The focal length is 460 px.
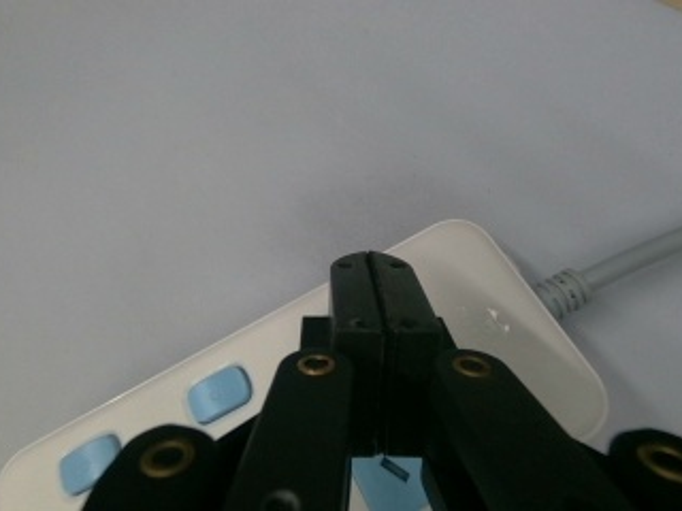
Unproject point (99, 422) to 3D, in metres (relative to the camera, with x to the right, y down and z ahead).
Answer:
(-0.073, 0.050, 0.135)

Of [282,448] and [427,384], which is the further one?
[427,384]

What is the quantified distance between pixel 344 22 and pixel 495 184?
115mm

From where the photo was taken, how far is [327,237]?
18.0cm

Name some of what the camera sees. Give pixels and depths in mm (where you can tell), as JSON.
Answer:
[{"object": "grey cord", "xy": [657, 250]}, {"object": "white casing", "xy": [508, 341], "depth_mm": 126}]

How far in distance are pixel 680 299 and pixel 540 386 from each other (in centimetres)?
6.6

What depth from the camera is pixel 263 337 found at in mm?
138

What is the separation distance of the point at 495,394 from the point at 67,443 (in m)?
0.13

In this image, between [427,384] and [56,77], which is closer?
[427,384]

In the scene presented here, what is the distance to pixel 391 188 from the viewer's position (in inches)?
7.24

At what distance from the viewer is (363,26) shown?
222mm

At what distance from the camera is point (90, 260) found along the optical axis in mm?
195

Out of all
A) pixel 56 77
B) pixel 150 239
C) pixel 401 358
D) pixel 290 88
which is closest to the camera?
pixel 401 358

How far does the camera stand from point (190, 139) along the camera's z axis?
213 mm

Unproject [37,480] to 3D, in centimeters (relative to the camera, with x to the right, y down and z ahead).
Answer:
(-8.9, 6.6, 13.1)

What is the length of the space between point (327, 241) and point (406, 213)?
0.104ft

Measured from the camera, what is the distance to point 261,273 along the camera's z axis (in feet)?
0.58

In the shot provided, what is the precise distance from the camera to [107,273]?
0.19 metres
